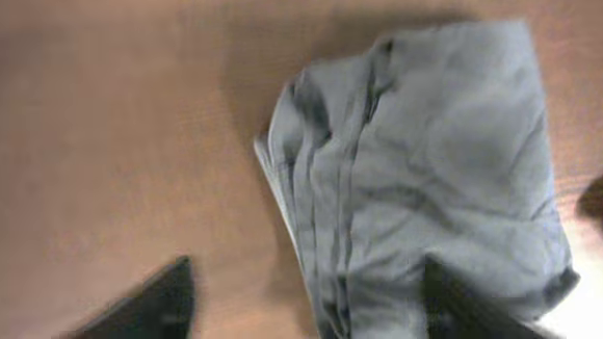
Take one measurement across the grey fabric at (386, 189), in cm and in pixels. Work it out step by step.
Real span ≈ 25.6 cm
Edge pixels: (280, 208), (550, 160)
Apparent span = sqrt((550 - 280)^2 + (208 - 160)^2) = 274 px
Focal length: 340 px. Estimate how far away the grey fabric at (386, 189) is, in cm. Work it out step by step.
Depth = focal length * real span / apparent span = 340 * 25.6 / 274 = 31.8 cm
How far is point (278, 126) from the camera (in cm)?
30.4
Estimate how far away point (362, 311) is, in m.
0.288
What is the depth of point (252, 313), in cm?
29.7
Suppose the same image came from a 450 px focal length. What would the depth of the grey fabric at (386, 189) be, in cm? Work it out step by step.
Depth = focal length * real span / apparent span = 450 * 25.6 / 274 = 42.0 cm
